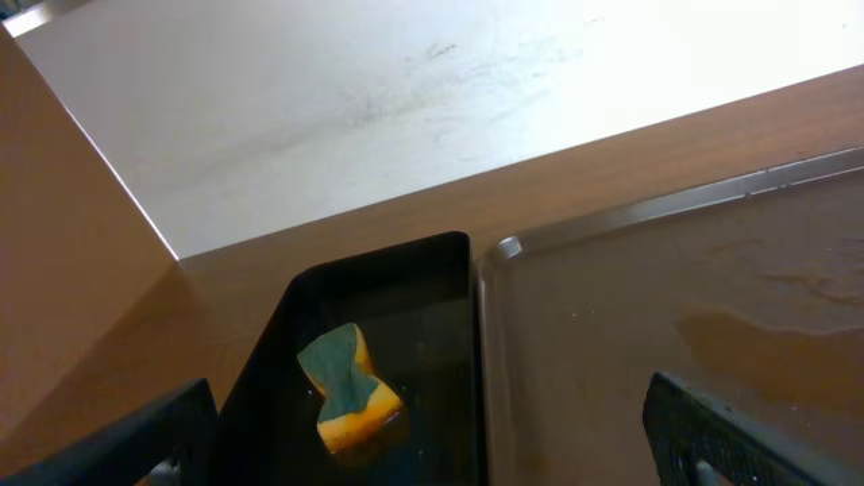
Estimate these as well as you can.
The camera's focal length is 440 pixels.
Q1. Do I correct left or right to get aligned with the sponge?
A1. For the sponge, it's left.

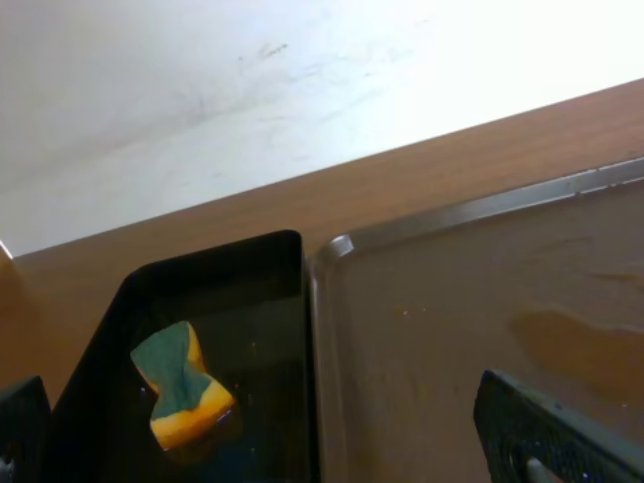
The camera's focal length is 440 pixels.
Q2. Do I correct left or right to get aligned with the sponge?
A2. For the sponge, it's left.

